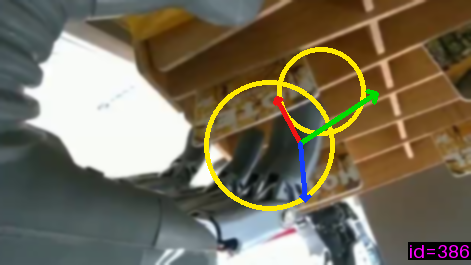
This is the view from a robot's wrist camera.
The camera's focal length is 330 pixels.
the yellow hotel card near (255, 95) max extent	2.2 in.
